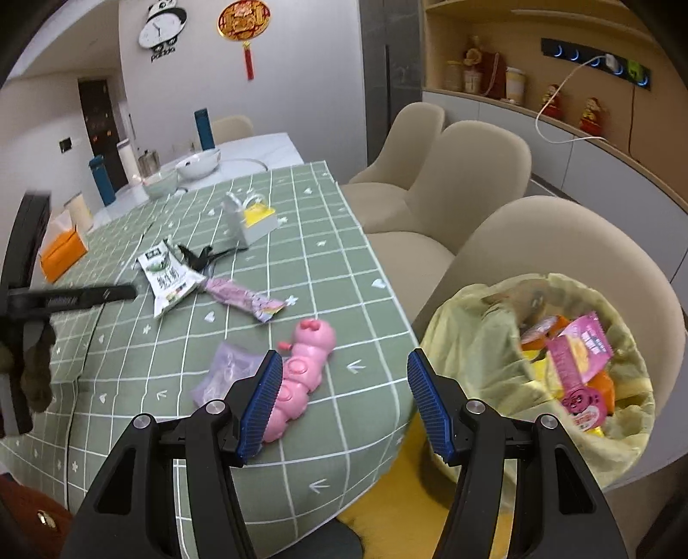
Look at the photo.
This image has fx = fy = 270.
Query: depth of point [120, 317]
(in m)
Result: 0.282 metres
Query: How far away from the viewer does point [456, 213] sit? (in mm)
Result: 773 millimetres
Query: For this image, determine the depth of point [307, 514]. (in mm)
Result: 146 millimetres
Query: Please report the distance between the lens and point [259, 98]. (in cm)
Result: 147.9 centimetres
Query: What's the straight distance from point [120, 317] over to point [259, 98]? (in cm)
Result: 187.4 centimetres
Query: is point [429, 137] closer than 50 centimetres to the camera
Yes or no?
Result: no
